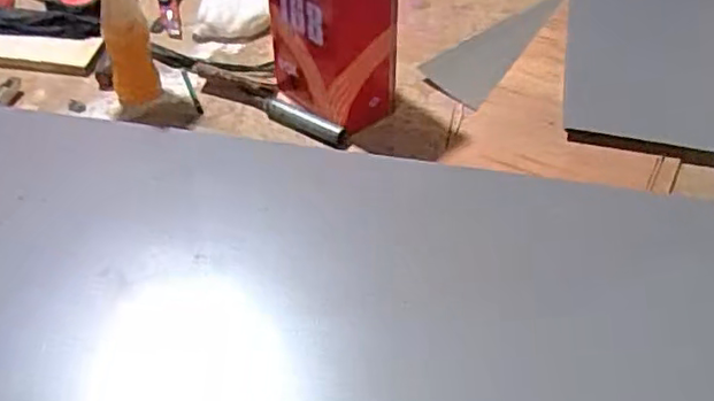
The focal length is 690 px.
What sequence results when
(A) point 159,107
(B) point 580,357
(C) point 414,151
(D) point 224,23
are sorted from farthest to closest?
(D) point 224,23
(A) point 159,107
(C) point 414,151
(B) point 580,357

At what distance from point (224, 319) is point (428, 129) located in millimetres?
375

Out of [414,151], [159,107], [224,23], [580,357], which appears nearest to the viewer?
[580,357]

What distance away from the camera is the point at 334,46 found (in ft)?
2.95

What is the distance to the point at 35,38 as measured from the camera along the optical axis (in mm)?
1115

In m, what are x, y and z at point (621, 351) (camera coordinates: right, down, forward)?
(0.316, 0.179, 0.798)

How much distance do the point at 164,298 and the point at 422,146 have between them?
0.40 m

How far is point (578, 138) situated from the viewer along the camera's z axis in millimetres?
921

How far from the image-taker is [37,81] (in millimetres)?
1074

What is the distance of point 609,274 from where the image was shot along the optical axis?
82.3 cm

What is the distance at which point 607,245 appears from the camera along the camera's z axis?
828 millimetres

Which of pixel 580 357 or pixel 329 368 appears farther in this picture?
pixel 329 368

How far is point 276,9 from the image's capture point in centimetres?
98.9

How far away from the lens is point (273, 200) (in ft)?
3.06

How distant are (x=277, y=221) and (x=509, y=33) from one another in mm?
519

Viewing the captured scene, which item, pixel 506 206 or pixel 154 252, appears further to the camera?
pixel 154 252

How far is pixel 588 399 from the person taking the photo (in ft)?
2.70

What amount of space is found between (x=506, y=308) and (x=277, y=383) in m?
0.32

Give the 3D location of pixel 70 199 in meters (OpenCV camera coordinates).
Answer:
(-0.375, -0.005, 0.972)

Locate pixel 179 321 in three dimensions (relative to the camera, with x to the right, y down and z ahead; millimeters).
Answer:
(-228, 157, 958)

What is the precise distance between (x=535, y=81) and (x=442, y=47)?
20.2 centimetres

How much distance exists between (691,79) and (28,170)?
1.54 metres

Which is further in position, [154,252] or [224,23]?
[224,23]
